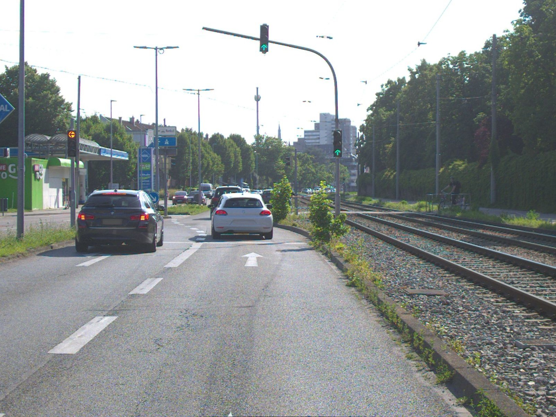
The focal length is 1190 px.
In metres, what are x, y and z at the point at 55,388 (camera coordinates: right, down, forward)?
(-1.77, 1.42, 9.48)

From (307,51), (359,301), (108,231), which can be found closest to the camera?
(359,301)

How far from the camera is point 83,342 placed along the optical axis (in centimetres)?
1222

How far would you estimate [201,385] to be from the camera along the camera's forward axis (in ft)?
31.2

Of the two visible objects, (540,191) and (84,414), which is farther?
(540,191)

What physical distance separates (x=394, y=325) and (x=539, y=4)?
68.8 meters

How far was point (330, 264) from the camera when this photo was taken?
25.3 m

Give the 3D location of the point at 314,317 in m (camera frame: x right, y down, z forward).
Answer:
(0.45, 1.35, 14.86)

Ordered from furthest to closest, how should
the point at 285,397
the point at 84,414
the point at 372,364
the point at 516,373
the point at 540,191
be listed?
1. the point at 540,191
2. the point at 372,364
3. the point at 516,373
4. the point at 285,397
5. the point at 84,414

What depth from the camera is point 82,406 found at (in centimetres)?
876

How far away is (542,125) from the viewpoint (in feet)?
208

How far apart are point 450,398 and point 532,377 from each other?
1024 mm

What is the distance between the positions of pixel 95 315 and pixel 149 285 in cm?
437

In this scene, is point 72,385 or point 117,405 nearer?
point 117,405

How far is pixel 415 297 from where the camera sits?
16.9 m

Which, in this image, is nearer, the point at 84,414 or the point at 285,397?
the point at 84,414

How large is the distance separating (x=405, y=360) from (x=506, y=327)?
300 cm

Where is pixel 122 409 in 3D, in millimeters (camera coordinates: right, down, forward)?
(-1133, 1448, 8658)

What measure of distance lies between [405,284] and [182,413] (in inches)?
431

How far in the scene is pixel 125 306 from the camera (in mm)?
15963

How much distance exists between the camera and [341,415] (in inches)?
337

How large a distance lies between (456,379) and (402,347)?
2534 millimetres

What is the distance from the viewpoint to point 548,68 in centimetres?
6535
